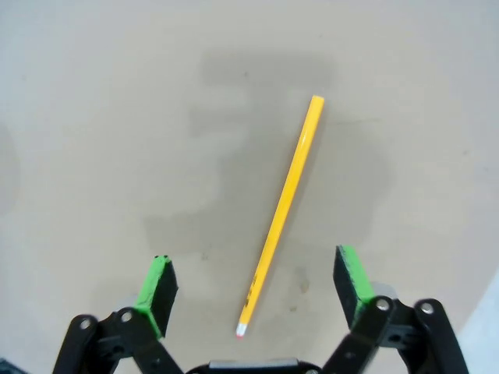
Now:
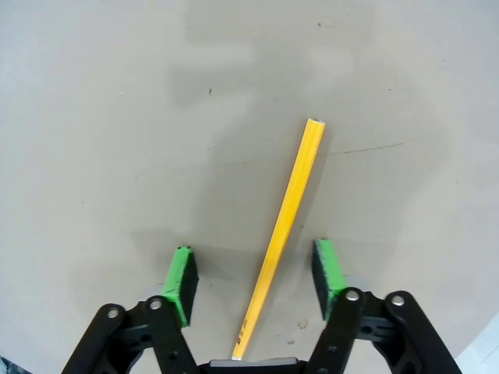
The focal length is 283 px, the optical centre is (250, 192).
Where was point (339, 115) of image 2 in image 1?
[333, 96]
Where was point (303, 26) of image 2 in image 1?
[310, 36]
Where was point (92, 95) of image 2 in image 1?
[156, 68]
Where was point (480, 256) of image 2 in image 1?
[455, 228]
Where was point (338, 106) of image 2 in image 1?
[332, 90]
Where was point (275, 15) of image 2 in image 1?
[292, 28]
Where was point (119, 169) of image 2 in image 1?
[168, 127]
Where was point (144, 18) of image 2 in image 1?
[204, 20]
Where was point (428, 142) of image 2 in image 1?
[398, 121]
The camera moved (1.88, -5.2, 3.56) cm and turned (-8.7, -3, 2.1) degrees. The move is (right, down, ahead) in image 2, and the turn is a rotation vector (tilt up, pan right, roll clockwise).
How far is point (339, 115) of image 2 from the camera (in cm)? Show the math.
In image 1: (333, 96)
Lens distortion: too large to triangulate
Estimated depth ≈ 11.3 cm
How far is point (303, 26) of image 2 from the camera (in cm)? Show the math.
In image 1: (310, 36)
Lens distortion: too large to triangulate
Estimated depth ≈ 9.6 cm
